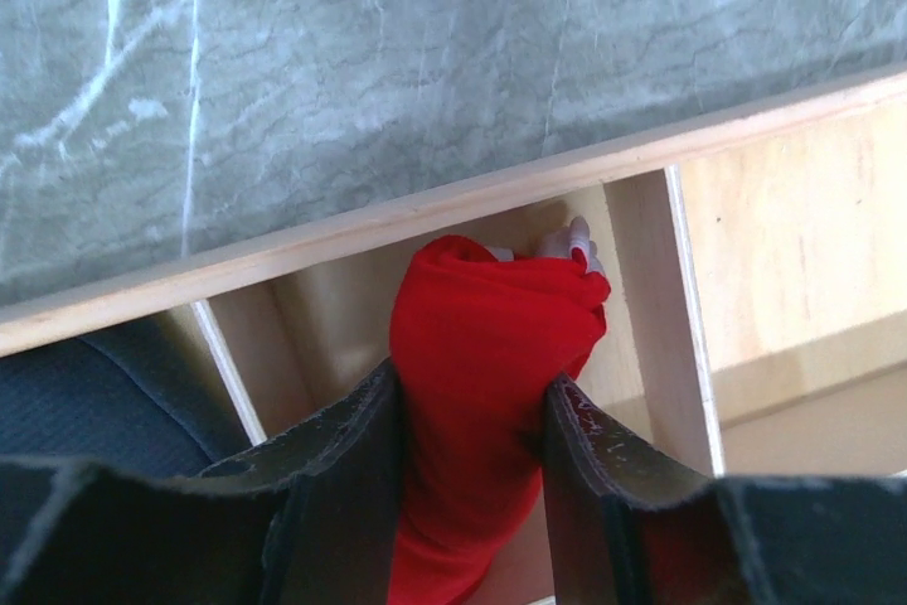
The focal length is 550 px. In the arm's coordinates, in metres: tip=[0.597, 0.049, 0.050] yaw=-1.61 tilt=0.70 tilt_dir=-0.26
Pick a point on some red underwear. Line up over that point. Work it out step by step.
Red underwear: pixel (484, 354)
Spot straight below the gripper: (477, 369)
Gap right in the image ≈ -0.003 m
Gap up in the image ≈ 0.013 m
Image right, in the arm's axes = (cos(yaw), sin(yaw)) = (cos(-1.61), sin(-1.61)) = (-0.039, -0.999)
Image up, in the arm's axes = (-sin(yaw), cos(yaw)) = (0.999, -0.039)
Move = gap right * image right + gap up * image up = -0.003 * (-0.039, -0.999) + 0.013 * (0.999, -0.039) = (0.013, 0.002) m
Goal = tip + move = (0.597, 0.049) + (0.013, 0.002) = (0.610, 0.051) m
Length of the move = sqrt(0.013^2 + 0.002^2) = 0.013 m
Lined up to begin with (within 0.02 m)? 0.013 < 0.02, so yes
